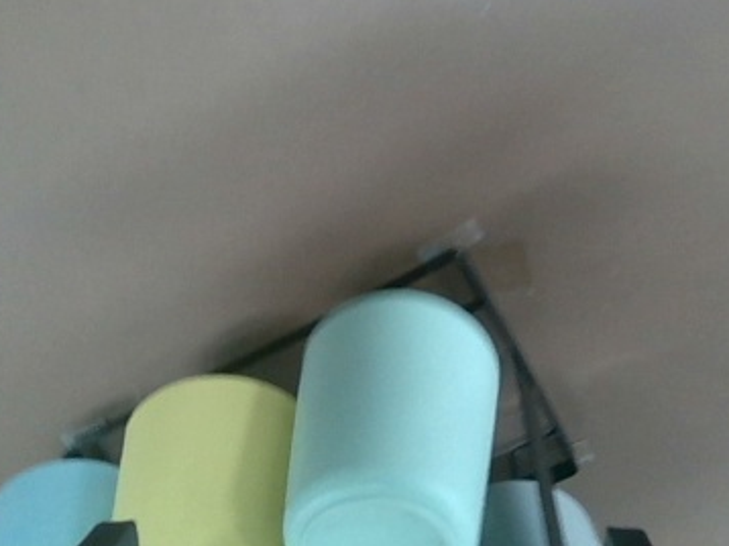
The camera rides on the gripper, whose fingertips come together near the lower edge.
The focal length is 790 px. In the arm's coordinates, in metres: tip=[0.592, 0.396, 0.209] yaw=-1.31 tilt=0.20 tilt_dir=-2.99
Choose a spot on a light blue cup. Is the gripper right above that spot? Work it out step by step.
Light blue cup: at (396, 412)
Where the gripper would land: (400, 347)
Offset right in the image ≈ -0.001 m
Offset up in the image ≈ -0.012 m
Image right, in the arm's axes = (cos(yaw), sin(yaw)) = (cos(-1.31), sin(-1.31)) = (0.258, -0.966)
Image up, in the arm's axes = (-sin(yaw), cos(yaw)) = (0.966, 0.258)
Move = offset right × image right + offset up × image up = -0.001 × (0.258, -0.966) + (-0.012) × (0.966, 0.258) = (-0.012, -0.002) m
Goal = tip + move = (0.592, 0.396) + (-0.012, -0.002) = (0.580, 0.394) m
Length of the move = √((-0.012)² + (-0.002)²) = 0.012 m
Lined up (within 0.02 m)? 0.012 < 0.02, so yes
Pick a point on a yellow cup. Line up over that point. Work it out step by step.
Yellow cup: at (206, 449)
Where the gripper would land: (400, 347)
Offset right in the image ≈ -0.066 m
Offset up in the image ≈ -0.035 m
Image right, in the arm's axes = (cos(yaw), sin(yaw)) = (cos(-1.31), sin(-1.31)) = (0.258, -0.966)
Image up, in the arm's axes = (-sin(yaw), cos(yaw)) = (0.966, 0.258)
Move = offset right × image right + offset up × image up = -0.066 × (0.258, -0.966) + (-0.035) × (0.966, 0.258) = (-0.051, 0.055) m
Goal = tip + move = (0.592, 0.396) + (-0.051, 0.055) = (0.541, 0.451) m
Length of the move = √((-0.051)² + 0.055²) = 0.075 m
Lined up before moving (within 0.02 m)? 0.075 ≥ 0.02, so no
